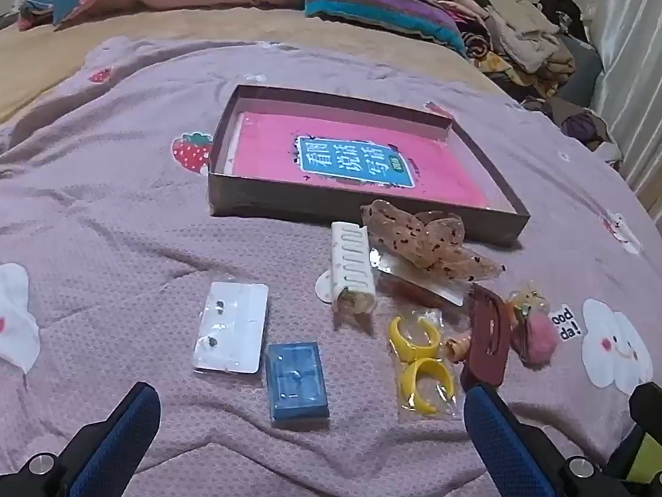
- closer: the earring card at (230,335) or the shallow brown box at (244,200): earring card
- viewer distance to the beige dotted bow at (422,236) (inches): 10
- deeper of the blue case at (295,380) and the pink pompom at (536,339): pink pompom
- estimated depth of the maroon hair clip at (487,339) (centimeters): 24
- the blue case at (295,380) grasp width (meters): 0.03
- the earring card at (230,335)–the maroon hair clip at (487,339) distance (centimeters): 18
